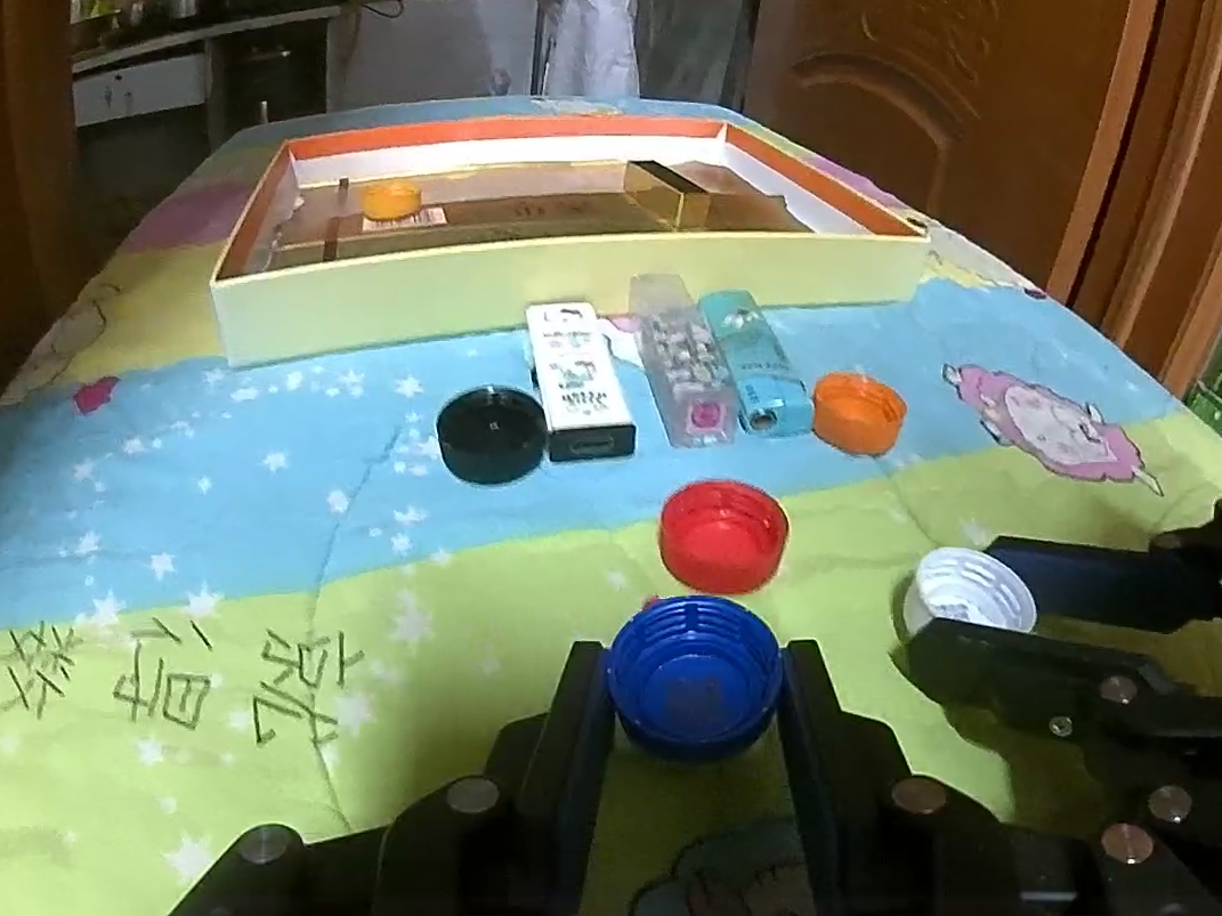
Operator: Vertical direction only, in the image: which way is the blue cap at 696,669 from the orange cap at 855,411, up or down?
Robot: Down.
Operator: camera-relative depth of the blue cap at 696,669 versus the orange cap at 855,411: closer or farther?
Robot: Closer.
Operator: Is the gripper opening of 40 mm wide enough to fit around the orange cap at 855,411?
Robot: Yes.
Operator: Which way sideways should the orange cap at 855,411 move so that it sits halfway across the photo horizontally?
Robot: Left.
